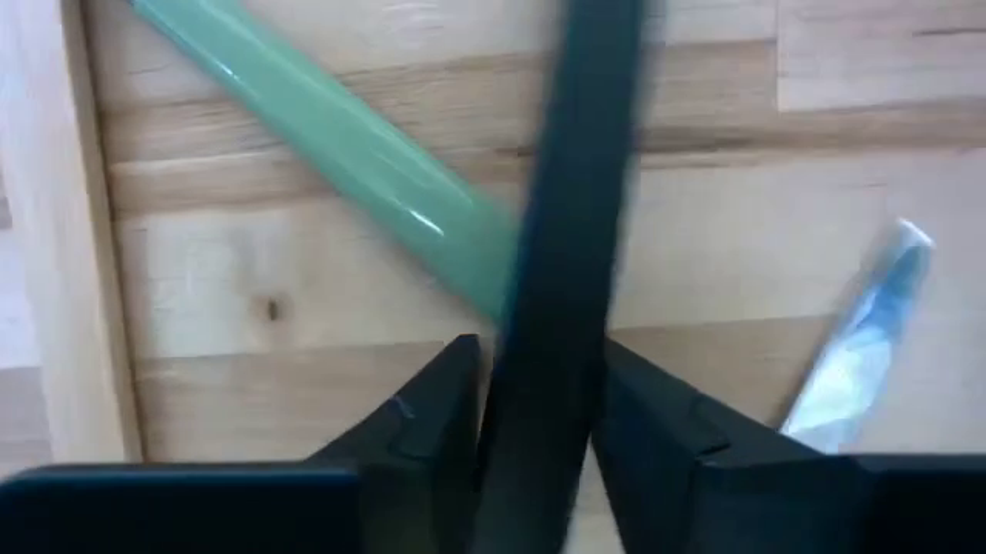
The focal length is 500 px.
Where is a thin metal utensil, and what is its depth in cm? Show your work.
Position in the image: (843, 385)
Edge pixels: (837, 323), (895, 352)
Apparent span = √((895 - 837)² + (352 - 323)²) = 65 px
Physical span ≈ 1.4 cm
Depth = focal length · physical span / apparent span = 500 · 1.4 / 65 = 10.8 cm
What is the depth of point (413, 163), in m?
0.098
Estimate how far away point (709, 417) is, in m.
0.068
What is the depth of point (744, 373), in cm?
10.7
